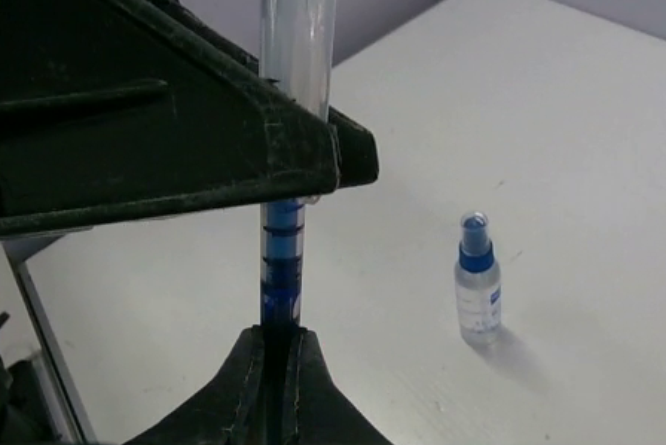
the small blue-capped bottle how wide
Round it. Don't use digits.
three centimetres

Along the viewing direction, how far away is the small blue-capped bottle? Round it. Don't use digits.
forty centimetres

